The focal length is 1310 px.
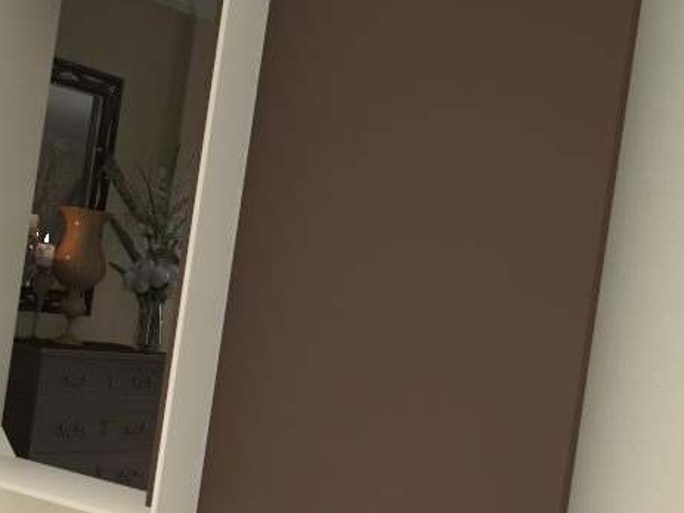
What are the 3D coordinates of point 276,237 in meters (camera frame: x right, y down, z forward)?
(-0.14, -0.04, 2.83)

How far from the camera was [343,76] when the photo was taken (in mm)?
2779

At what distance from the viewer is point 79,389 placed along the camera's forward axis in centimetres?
484

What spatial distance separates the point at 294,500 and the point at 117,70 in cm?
313

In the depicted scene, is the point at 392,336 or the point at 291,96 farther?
the point at 291,96

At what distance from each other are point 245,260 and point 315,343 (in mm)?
261

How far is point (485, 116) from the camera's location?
2.58 metres

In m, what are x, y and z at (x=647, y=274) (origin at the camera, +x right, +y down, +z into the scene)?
(0.59, 0.03, 2.50)

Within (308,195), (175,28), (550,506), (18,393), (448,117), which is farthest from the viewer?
(175,28)

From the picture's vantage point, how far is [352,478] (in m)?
2.66

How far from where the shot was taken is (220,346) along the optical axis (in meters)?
2.88

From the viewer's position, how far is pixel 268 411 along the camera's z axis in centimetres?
279

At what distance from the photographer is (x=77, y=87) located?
5242 millimetres

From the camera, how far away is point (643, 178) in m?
2.53

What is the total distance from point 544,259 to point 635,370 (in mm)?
278

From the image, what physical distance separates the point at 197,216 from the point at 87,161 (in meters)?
2.72

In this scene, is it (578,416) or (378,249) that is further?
(378,249)

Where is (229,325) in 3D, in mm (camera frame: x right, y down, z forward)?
(-246, 153, 2874)

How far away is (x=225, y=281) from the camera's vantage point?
288 centimetres

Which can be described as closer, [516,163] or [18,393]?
[516,163]

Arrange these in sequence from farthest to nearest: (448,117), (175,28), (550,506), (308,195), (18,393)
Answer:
(175,28), (18,393), (308,195), (448,117), (550,506)

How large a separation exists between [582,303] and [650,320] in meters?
0.16

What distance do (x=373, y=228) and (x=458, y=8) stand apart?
0.47m
